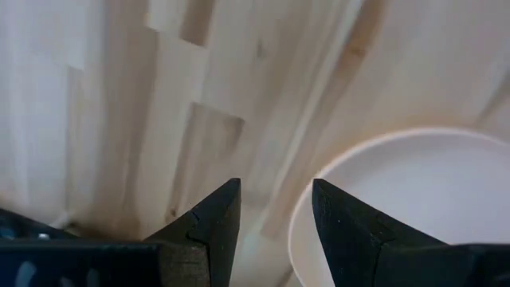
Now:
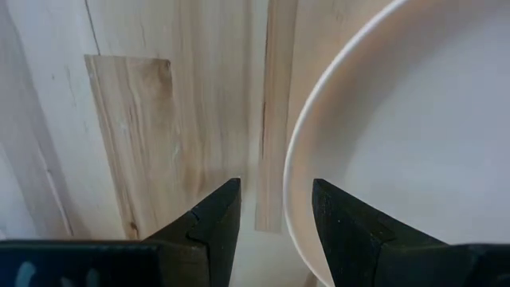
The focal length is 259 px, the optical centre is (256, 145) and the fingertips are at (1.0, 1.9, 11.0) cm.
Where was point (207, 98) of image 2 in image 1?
[260, 147]
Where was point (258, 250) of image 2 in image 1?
[263, 254]
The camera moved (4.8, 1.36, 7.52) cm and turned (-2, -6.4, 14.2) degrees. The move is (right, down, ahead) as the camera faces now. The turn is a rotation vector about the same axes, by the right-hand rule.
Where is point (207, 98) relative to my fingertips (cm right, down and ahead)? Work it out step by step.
In image 1: (260, 147)
Lens distortion: small
With the camera's turn undone = (260, 147) rotated by (2, 6.4, -14.2) degrees = (288, 133)
Shift in x = 288 − 207 = 81 px
Pixels from centre = 288 − 256 = 32 px
Depth = (focal length × move right − pixels from centre × move ahead) / shift = (259 × 4.8 − 32 × 7.52) / 81 = (1243.2 − 240.64) / 81 = 1002.56 / 81 = 12.4 cm
Right of the camera = (x − centre x) × depth / focal length = (207 − 256) × 12.4 / 259 = -2.3 cm
Down from the camera = (y − centre y) × depth / focal length = (98 − 145) × 12.4 / 259 = -2.3 cm
Offset = (right, down, depth) − fingertips = (-2.3, -2.3, 12.4) − (1.0, 1.9, 11.0) = (-3.3, -4.2, 1.4) cm
Is that point where the fingertips would close? no
